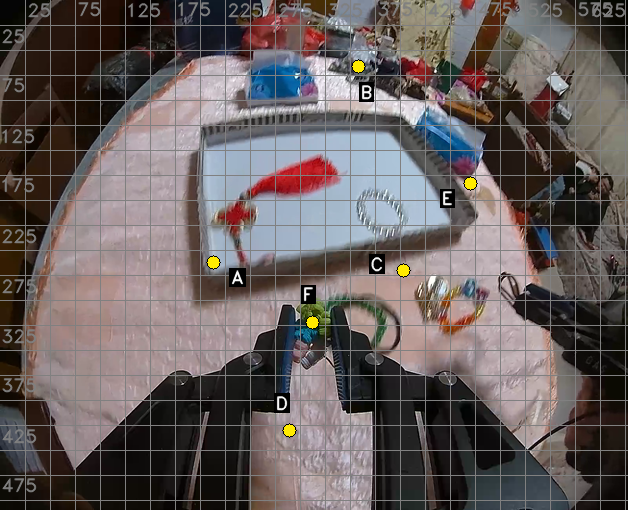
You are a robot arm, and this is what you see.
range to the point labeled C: 10.0 inches.
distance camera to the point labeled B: 19.0 inches.
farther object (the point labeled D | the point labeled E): The point labeled E.
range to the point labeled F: 4.6 inches.
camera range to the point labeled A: 9.0 inches.
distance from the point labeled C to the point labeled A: 7.9 inches.
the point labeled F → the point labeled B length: 26.0 inches.
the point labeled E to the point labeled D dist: 17.9 inches.
